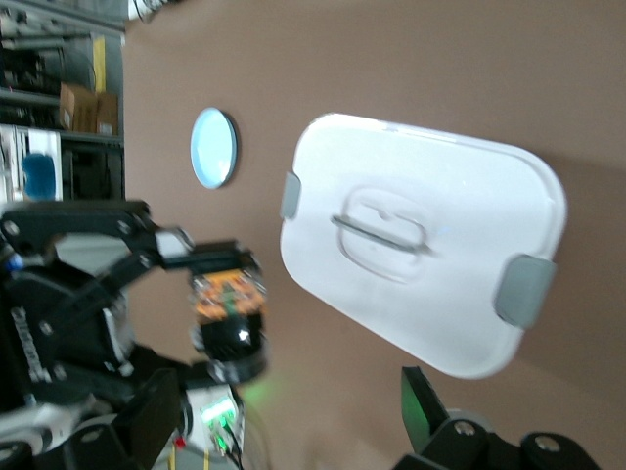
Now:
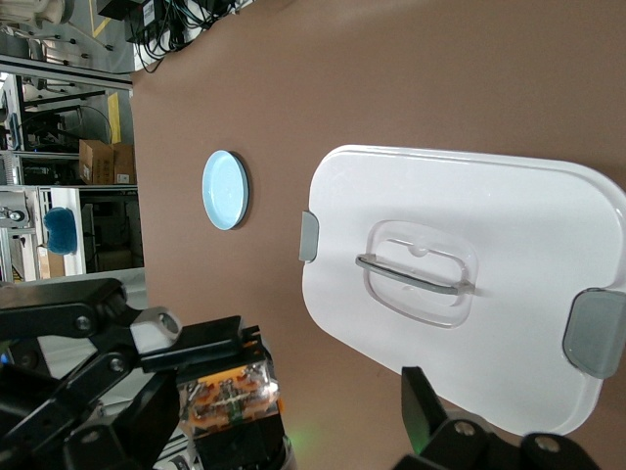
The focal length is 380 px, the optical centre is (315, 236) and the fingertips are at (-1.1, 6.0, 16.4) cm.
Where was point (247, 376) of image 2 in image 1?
[242, 280]
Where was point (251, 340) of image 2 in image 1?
[246, 255]
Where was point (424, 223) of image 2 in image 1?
[393, 191]
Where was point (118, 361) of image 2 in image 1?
[146, 260]
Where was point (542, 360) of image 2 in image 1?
[475, 313]
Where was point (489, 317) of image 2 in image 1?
[438, 276]
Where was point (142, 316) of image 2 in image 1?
[165, 229]
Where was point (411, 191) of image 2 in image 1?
[385, 161]
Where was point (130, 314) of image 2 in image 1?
[154, 228]
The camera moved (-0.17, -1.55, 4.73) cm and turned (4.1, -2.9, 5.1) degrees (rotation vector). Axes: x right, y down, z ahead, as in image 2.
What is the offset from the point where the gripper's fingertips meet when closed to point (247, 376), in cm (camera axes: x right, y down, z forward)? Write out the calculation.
In image 1: (242, 280)
Lens distortion: small
Without the rotation = (242, 280) rotated by (-4.1, 2.9, -5.1) degrees = (266, 313)
Shift in y = 313 - 376 = -63 px
Pixels from centre = 313 - 236 = 77 px
Depth = (focal length * move down - pixels from centre * move ahead) / shift = (380 * (-1.55) - 77 * 4.73) / (-63) = (-589 - 364.21) / (-63) = -953.21 / (-63) = 15.1 cm
Right of the camera = (x - centre x) * depth / focal length = (247 - 315) * 15.1 / 380 = -2.7 cm
Down from the camera = (y - centre y) * depth / focal length = (376 - 236) * 15.1 / 380 = 5.6 cm
Offset = (right, down, depth) - fingertips = (-2.7, 5.6, 15.1) - (-1.1, 6.0, 16.4) = (-1.6, -0.4, -1.3) cm
If I closed now, would that point be between the fingertips? yes
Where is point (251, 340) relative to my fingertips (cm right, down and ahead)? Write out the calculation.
In image 1: (246, 255)
Lens distortion: small
Without the rotation = (246, 255) rotated by (-4.1, 2.9, -5.1) degrees = (268, 287)
Shift in y = 287 - 340 = -53 px
Pixels from centre = 287 - 236 = 51 px
Depth = (focal length * move down - pixels from centre * move ahead) / shift = (380 * (-1.55) - 51 * 4.73) / (-53) = (-589 - 241.23) / (-53) = -830.23 / (-53) = 15.7 cm
Right of the camera = (x - centre x) * depth / focal length = (251 - 315) * 15.7 / 380 = -2.6 cm
Down from the camera = (y - centre y) * depth / focal length = (340 - 236) * 15.7 / 380 = 4.3 cm
Offset = (right, down, depth) - fingertips = (-2.6, 4.3, 15.7) - (-1.1, 6.0, 16.4) = (-1.5, -1.7, -0.7) cm
If I closed now, would that point be between the fingertips? maybe
